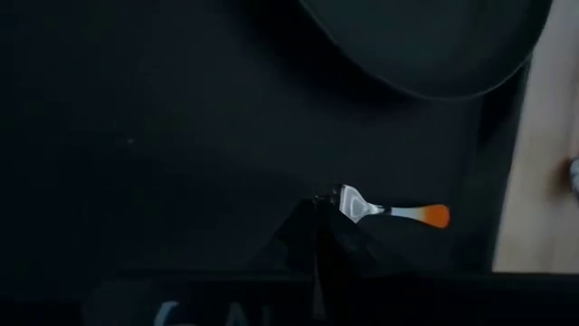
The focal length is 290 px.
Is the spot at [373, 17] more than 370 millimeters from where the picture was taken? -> no
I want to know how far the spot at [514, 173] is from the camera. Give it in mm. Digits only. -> 256
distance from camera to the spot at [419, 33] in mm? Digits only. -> 200
